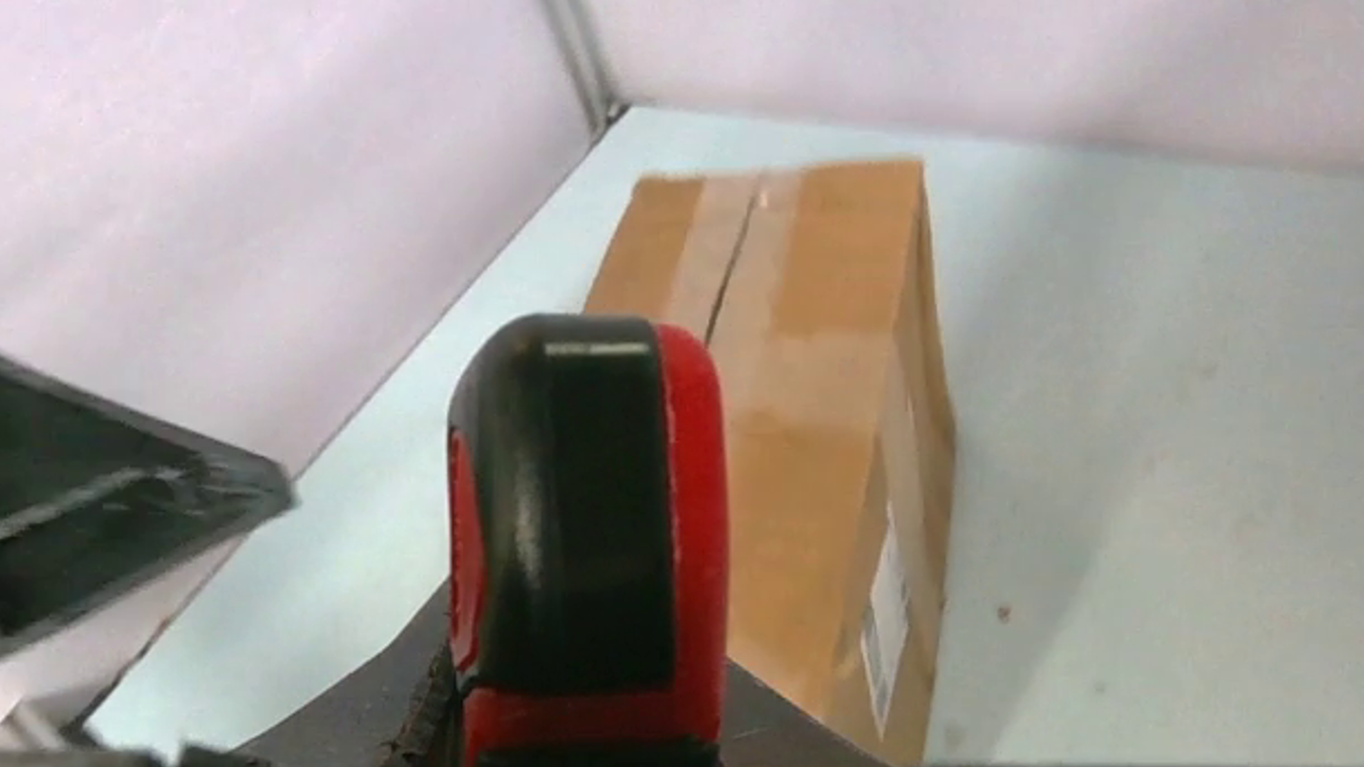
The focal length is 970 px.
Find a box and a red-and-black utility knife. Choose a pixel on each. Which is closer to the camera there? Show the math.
Box: pixel (777, 260), depth ≈ 39.9 cm
Red-and-black utility knife: pixel (586, 455), depth ≈ 7.6 cm
Comparison: 7.6 < 39.9
Answer: red-and-black utility knife
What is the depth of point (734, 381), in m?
0.362
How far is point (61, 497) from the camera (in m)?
0.203
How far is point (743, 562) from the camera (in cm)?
31.4
